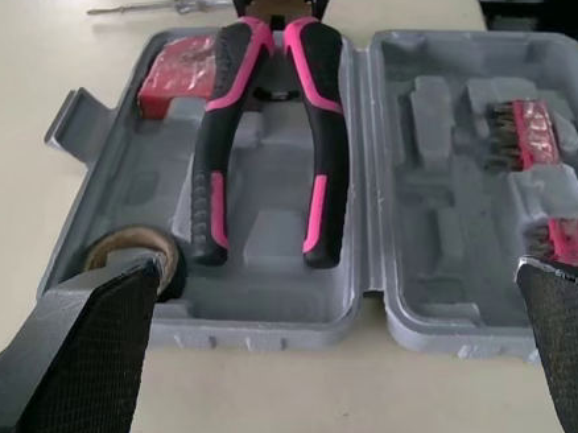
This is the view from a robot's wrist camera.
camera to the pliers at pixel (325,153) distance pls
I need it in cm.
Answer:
18.2 cm.
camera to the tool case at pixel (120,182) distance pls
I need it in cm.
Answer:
24.2 cm.
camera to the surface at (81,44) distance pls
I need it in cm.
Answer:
34.1 cm.
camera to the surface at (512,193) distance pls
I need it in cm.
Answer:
23.0 cm.
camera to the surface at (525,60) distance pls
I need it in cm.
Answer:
29.6 cm.
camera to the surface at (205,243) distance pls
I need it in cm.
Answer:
17.0 cm.
